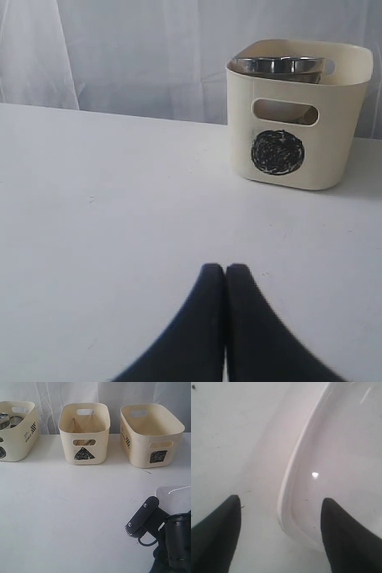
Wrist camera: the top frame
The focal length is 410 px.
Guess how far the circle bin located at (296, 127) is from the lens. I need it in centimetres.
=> Looks like 55.0 cm.
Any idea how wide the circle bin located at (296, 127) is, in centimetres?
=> My estimate is 18.0 cm.
